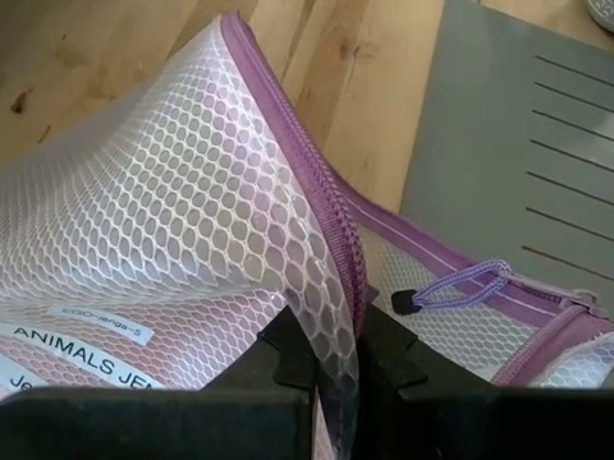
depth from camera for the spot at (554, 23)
413 millimetres
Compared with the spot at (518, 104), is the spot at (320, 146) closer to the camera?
yes
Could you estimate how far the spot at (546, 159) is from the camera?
339 millimetres
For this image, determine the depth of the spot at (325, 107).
314 millimetres
